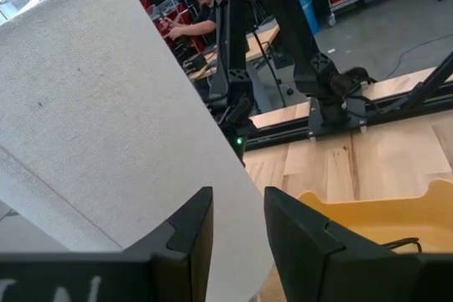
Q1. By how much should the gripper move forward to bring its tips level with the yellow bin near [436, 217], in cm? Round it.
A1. ~21 cm.

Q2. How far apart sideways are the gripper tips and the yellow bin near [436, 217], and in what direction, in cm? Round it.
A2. Right by 28 cm.

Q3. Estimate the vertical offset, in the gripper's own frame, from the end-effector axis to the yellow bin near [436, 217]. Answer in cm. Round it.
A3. Down by 14 cm.

